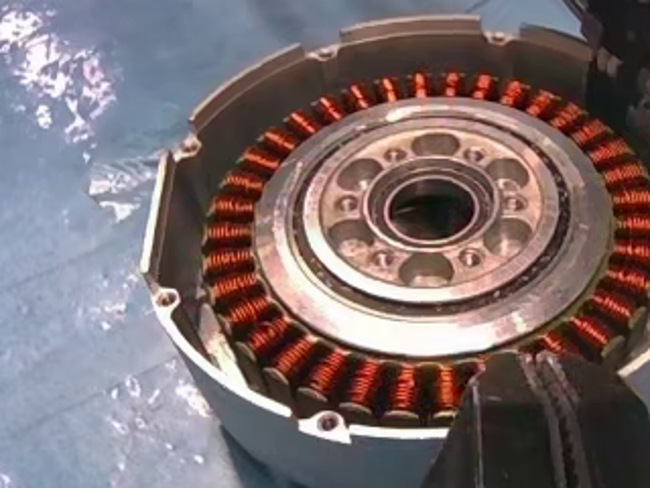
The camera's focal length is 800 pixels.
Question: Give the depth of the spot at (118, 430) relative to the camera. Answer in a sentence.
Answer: It's 5.9 inches away.

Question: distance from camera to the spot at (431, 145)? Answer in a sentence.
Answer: I'd estimate 5.9 inches.

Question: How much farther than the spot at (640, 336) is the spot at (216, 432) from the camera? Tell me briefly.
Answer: 0.9 inches behind.

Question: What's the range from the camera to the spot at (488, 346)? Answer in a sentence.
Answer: Its depth is about 4.7 inches.

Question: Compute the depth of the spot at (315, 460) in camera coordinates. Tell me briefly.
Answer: Depth: 4.6 inches.

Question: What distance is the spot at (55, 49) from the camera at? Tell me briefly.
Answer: 9.1 inches, roughly.

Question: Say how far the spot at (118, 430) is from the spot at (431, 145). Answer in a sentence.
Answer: My estimate is 3.0 inches.

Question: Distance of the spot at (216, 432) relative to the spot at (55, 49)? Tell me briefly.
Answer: Somewhere around 5.2 inches.

